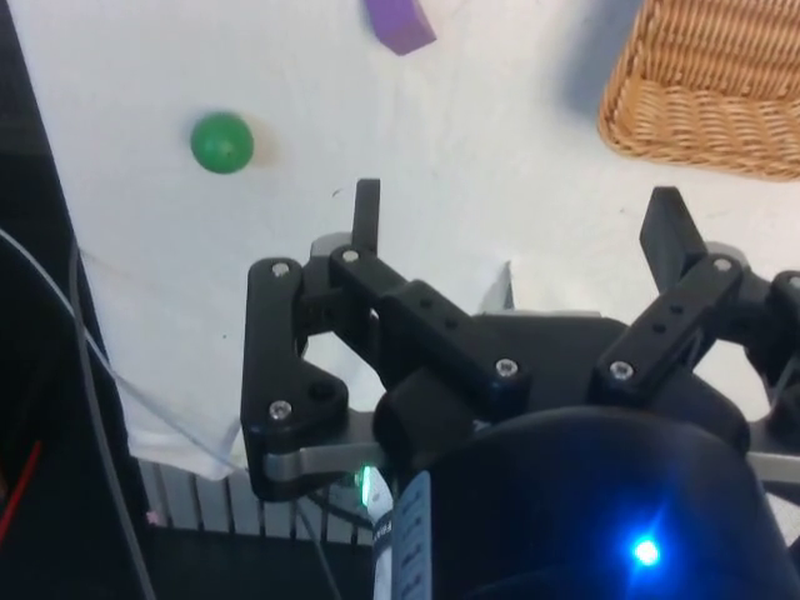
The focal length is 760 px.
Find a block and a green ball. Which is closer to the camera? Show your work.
Block: pixel (400, 24), depth ≈ 47.2 cm
Green ball: pixel (220, 141), depth ≈ 53.5 cm
Compare the depths: 47.2 < 53.5
Answer: block
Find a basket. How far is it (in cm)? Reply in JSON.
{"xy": [714, 88], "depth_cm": 51.5}
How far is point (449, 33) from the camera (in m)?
0.509
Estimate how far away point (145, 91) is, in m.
0.555
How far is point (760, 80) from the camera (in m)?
0.506
